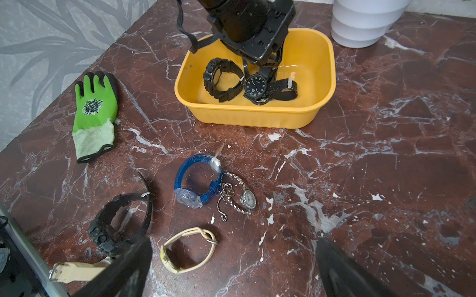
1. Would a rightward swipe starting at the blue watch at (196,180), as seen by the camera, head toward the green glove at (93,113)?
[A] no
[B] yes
A
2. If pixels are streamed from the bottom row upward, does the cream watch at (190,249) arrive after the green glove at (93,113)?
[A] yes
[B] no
B
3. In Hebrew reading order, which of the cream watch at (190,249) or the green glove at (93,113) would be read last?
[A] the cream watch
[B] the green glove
B
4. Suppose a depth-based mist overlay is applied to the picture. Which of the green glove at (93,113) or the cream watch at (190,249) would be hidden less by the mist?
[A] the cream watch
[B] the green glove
A
